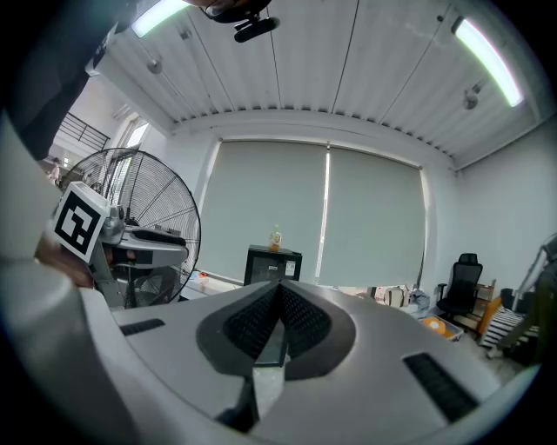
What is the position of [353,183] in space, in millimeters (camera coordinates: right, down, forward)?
(1014, -471, 1684)

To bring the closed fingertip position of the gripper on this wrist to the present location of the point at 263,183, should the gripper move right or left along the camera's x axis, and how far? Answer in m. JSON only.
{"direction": "left", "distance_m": 0.248}

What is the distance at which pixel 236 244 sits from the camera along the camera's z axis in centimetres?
172.2

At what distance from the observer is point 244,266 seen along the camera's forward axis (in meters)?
1.673

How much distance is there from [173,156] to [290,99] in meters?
2.148

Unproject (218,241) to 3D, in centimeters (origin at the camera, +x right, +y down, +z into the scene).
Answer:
(-89.0, 34.0, 175.2)

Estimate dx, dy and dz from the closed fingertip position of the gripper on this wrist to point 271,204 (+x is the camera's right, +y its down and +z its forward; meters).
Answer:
(-0.132, -0.223, 1.643)

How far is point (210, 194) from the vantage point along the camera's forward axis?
186.4 cm

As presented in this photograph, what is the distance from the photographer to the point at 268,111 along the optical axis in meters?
1.657

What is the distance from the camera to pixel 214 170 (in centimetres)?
191.6

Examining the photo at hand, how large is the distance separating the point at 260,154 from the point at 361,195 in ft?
5.213

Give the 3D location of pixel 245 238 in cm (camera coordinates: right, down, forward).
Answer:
(-47.8, 28.6, 172.0)

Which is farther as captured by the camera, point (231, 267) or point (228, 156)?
point (228, 156)

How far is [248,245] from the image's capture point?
1.705m

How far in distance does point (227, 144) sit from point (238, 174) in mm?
647

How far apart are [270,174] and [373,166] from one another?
1574 mm

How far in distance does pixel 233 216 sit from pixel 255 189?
49.5 cm

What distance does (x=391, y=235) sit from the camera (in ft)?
5.043

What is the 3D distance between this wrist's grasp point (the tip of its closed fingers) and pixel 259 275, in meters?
0.880

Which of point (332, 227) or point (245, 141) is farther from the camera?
point (245, 141)

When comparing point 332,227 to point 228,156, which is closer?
point 332,227

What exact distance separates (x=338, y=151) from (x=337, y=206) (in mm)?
859

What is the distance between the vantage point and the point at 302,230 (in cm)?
166.6

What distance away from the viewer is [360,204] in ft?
5.373

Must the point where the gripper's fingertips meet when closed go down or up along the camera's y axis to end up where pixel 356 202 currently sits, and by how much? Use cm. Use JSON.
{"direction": "up", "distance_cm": 26.1}
